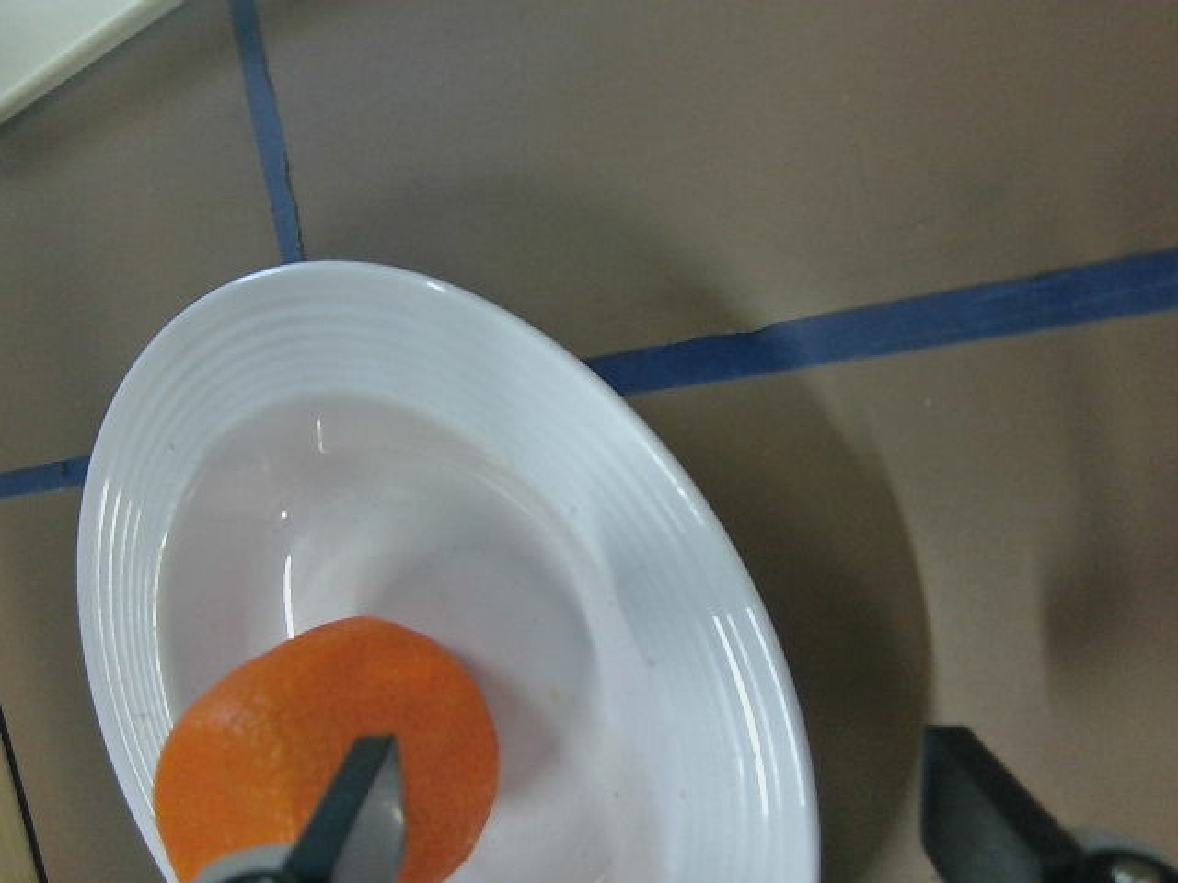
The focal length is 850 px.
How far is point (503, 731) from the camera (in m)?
0.229
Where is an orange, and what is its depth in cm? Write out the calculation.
Position in the image: (251, 755)
Opposite edges: (162, 750), (496, 750)
Span in pixels = 496 - 162 = 334 px
True span ≈ 7.6 cm
Distance from the camera = focal length × true span / span in pixels = 850 × 7.6 / 334 = 19.3 cm
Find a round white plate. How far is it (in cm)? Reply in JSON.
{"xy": [341, 440], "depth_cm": 21.7}
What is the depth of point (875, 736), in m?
0.180
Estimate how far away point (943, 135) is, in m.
0.155
